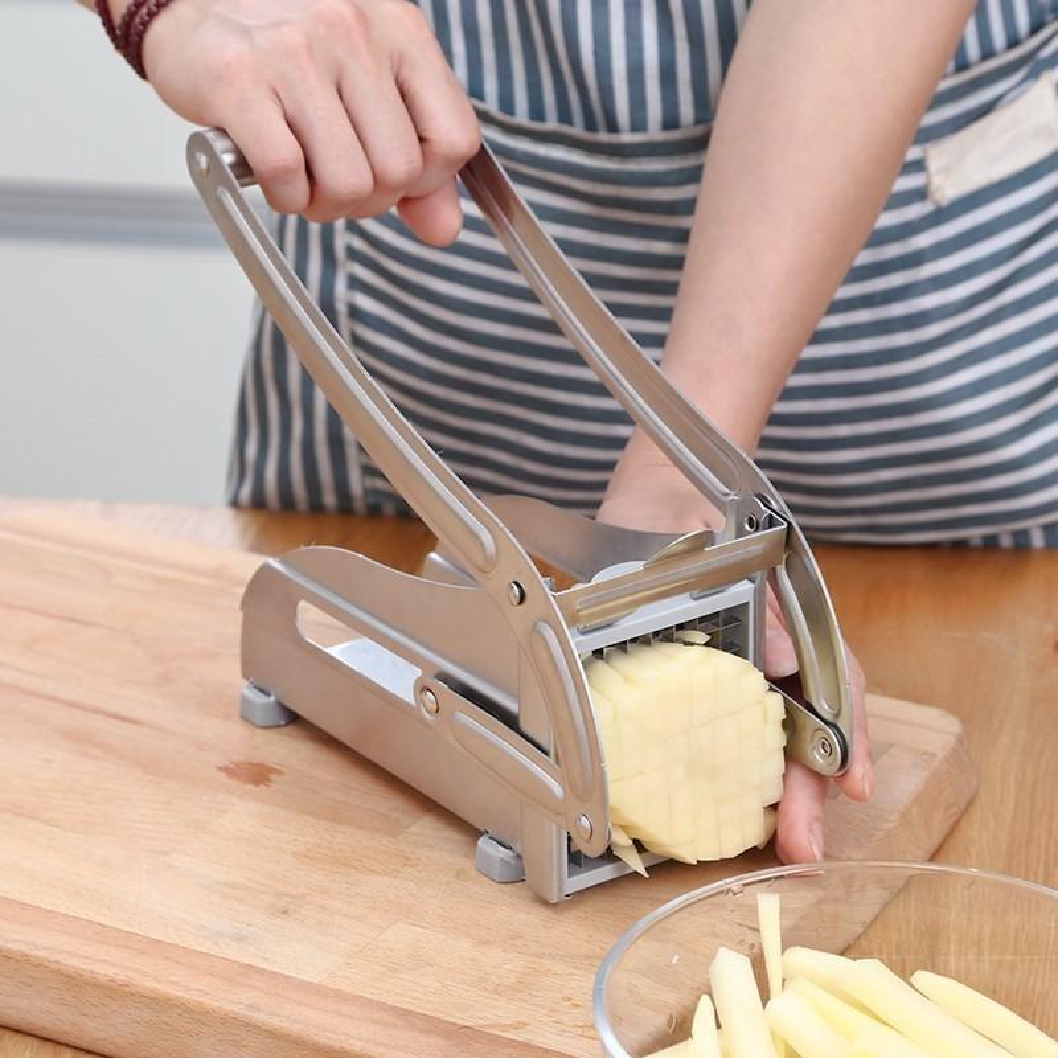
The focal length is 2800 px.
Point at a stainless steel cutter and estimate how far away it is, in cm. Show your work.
Location: (484, 590)
Edges: (188, 146), (648, 860)
Size in pixels = √((648 − 188)² + (860 − 146)²) = 849 px
True size ≈ 25.4 cm
Distance from the camera = focal length × true size / size in pixels = 2800 × 25.4 / 849 = 83.8 cm
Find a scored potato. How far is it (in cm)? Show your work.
Location: (688, 749)
Edges: (643, 646), (735, 854)
Size in pixels = √((735 − 643)² + (854 − 646)²) = 227 px
True size ≈ 6.6 cm
Distance from the camera = focal length × true size / size in pixels = 2800 × 6.6 / 227 = 81.4 cm
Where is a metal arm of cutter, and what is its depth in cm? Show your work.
Location: (426, 495)
Edges: (199, 135), (606, 844)
Size in pixels = √((606 − 199)² + (844 − 135)²) = 818 px
True size ≈ 23.5 cm
Distance from the camera = focal length × true size / size in pixels = 2800 × 23.5 / 818 = 80.4 cm
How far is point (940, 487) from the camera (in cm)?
113.6
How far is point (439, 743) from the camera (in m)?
0.857
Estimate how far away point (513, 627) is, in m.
0.795
